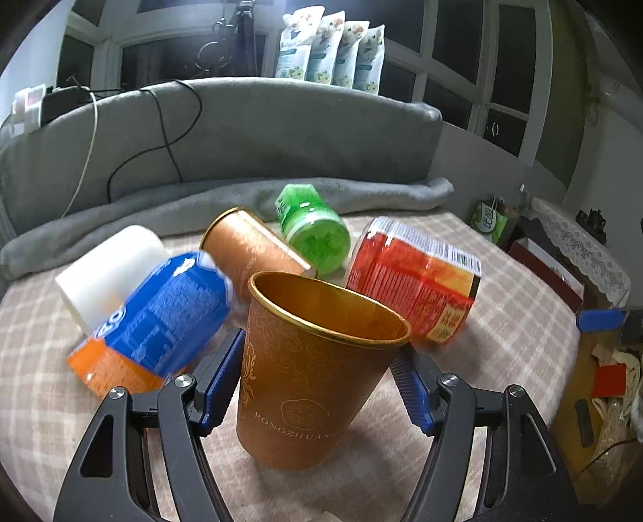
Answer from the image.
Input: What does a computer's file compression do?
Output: It encodes data in a more compact form so that files usually take up less storage space.
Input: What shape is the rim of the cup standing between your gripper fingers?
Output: Its rim is round.
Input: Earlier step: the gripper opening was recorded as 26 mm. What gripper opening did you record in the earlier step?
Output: 26 mm.
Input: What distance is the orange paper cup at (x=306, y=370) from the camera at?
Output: 2.8 inches
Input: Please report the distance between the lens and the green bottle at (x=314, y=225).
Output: 8.5 inches
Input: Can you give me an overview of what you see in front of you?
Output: My open gripper is around a brown-orange patterned cup on a checked cloth surface. Behind it are another similar cup, a green bottle, a red-labelled container, a blue and orange package and a white cylindrical object. Further back there are grey cushioning, a row of pouches and a large window with white frames.
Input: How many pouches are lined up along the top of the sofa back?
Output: Four pouches.
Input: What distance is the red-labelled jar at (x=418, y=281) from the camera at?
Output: 6.3 inches
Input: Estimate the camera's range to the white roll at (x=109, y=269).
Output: 5.1 inches
